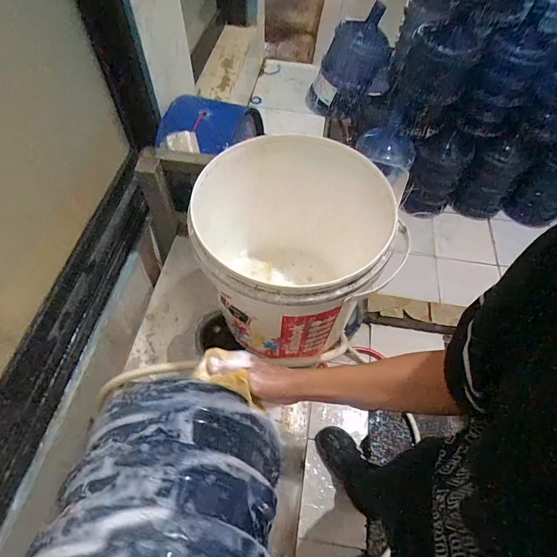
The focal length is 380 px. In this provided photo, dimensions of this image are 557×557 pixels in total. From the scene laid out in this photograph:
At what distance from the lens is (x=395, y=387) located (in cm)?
47.3

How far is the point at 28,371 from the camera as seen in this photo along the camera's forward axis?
2.261 ft

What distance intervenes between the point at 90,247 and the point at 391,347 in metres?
1.212

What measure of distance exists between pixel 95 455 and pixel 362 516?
3.711 ft

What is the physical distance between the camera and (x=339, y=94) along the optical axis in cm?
200.8

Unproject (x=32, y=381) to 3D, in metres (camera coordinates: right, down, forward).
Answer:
(-0.448, 0.188, 0.690)

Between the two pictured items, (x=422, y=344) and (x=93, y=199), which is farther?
(x=422, y=344)

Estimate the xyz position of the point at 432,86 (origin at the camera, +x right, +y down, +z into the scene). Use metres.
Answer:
(0.625, -0.780, 1.540)

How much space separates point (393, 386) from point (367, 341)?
44.29 inches

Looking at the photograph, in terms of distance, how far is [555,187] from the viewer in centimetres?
191.8

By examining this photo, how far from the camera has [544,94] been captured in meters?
1.556

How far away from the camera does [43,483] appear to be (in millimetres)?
712

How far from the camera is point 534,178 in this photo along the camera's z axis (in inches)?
74.38

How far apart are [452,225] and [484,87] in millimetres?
629

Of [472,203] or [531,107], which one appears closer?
[531,107]

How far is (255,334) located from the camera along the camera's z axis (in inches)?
25.74

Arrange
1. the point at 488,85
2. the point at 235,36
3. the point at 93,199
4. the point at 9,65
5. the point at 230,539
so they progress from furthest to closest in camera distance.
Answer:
1. the point at 235,36
2. the point at 488,85
3. the point at 93,199
4. the point at 9,65
5. the point at 230,539

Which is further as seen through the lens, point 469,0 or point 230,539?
point 469,0

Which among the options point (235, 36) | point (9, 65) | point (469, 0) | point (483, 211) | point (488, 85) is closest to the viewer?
point (9, 65)

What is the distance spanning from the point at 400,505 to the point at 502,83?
1.626 meters

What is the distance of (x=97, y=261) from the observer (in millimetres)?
836

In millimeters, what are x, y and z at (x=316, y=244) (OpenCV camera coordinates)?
(85, -75, 840)

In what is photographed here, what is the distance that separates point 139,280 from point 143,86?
46.0 cm
